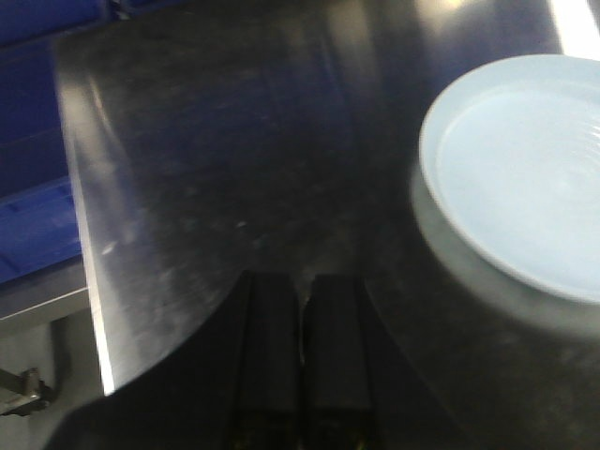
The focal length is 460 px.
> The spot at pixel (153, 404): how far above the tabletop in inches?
7.2 in
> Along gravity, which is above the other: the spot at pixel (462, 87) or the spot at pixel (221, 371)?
the spot at pixel (221, 371)
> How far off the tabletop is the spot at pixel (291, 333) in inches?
6.4 in
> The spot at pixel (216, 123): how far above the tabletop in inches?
0.0 in
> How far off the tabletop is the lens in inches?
9.9 in
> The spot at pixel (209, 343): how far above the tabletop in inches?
6.7 in
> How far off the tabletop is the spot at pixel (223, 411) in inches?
7.2 in
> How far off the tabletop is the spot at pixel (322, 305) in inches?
6.2 in
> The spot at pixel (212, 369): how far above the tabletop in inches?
6.9 in
